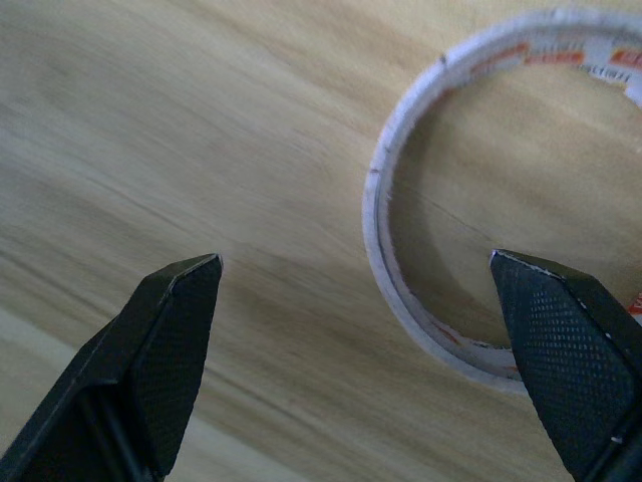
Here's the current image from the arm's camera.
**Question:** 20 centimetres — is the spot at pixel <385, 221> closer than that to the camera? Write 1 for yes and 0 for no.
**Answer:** 1

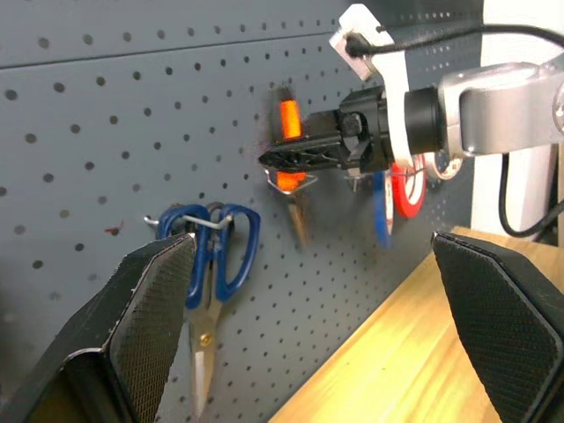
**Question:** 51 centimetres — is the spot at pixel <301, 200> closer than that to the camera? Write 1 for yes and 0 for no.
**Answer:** 1

